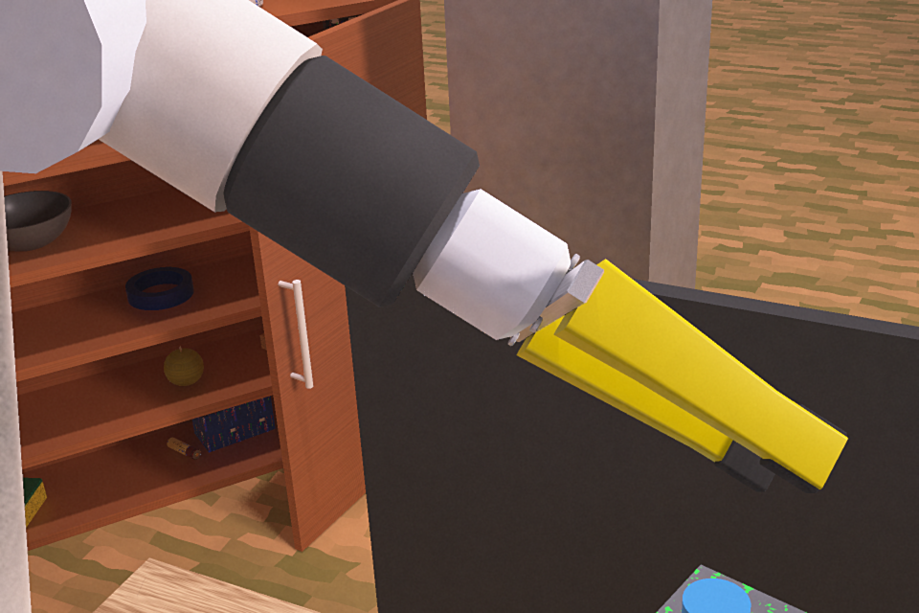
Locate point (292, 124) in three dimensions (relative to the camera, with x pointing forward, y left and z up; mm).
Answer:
(318, 46, 50)

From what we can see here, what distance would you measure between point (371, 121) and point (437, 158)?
0.02 metres

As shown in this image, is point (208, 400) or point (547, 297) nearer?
point (547, 297)

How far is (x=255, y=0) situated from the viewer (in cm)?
167.1

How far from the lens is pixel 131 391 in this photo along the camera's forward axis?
1.90 meters

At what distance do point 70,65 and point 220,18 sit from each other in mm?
43

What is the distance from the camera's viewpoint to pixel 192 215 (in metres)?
1.78

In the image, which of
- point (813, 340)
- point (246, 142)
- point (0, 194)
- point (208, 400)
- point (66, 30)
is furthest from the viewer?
point (208, 400)

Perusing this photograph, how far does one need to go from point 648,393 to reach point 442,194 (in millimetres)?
99

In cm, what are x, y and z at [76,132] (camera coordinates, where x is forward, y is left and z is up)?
(31.2, 10.3, 4.7)

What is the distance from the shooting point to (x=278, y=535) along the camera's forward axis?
181.6cm

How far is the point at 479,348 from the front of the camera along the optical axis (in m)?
1.04

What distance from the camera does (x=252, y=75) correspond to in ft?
1.04

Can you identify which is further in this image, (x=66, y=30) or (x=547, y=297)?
(x=547, y=297)

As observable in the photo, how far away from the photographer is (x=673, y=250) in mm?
1636

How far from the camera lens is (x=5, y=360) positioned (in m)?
0.44

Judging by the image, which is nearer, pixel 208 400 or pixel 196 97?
pixel 196 97

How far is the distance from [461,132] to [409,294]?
564mm

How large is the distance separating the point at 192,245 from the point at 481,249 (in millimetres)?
1677

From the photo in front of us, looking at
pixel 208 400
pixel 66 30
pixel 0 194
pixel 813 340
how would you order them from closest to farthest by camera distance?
pixel 66 30 < pixel 0 194 < pixel 813 340 < pixel 208 400

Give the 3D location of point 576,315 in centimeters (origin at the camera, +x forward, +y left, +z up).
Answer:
(31.4, -3.2, -0.2)

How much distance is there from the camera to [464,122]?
5.090 ft

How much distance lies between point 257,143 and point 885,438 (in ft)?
2.35
